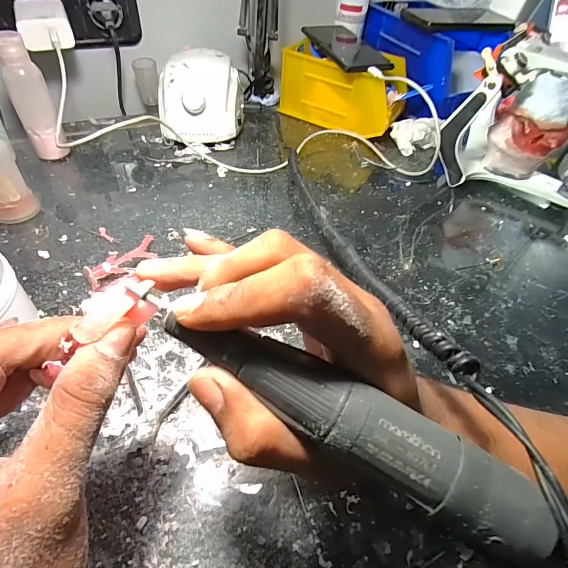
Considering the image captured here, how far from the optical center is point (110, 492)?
0.219m

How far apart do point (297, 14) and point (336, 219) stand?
396mm

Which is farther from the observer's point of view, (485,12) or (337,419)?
(485,12)

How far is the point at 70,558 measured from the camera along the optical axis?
0.404ft

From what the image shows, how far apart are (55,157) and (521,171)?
562 millimetres

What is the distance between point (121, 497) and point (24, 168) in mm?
399

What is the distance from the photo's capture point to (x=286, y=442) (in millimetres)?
125

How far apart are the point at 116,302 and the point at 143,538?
5.88 inches

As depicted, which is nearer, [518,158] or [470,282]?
[470,282]

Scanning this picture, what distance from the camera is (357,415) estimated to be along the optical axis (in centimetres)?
12.0

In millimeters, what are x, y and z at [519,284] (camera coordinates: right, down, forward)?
(236, 1, 369)

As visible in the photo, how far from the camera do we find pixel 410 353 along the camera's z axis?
0.991 ft

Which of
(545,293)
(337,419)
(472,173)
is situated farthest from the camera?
(472,173)

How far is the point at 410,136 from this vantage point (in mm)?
513

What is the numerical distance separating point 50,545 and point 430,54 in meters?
0.657

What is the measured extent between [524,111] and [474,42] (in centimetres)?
26.1

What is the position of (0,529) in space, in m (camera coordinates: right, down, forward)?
(-0.085, 0.073, 0.110)

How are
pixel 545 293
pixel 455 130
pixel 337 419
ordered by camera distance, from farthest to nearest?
pixel 455 130, pixel 545 293, pixel 337 419

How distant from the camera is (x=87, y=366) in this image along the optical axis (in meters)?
0.132

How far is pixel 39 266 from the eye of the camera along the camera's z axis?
33.0 cm

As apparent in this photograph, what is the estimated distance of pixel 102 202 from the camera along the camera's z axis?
15.68 inches

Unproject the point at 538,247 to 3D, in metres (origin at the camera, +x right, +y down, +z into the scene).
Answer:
(0.283, -0.040, 0.408)
